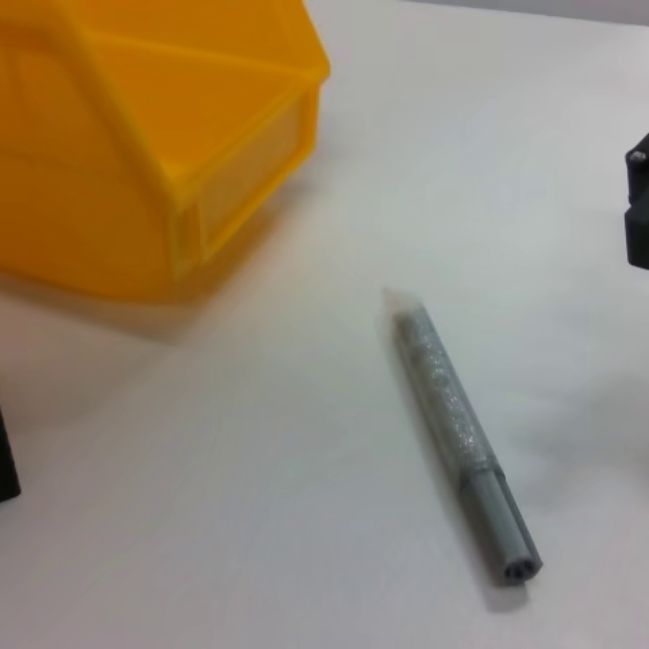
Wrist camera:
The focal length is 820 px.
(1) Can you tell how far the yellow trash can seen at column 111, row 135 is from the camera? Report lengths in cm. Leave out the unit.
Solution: 26.6
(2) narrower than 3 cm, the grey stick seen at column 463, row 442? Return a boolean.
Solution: True
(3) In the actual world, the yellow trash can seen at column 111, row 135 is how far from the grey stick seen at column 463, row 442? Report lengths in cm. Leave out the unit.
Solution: 14.7
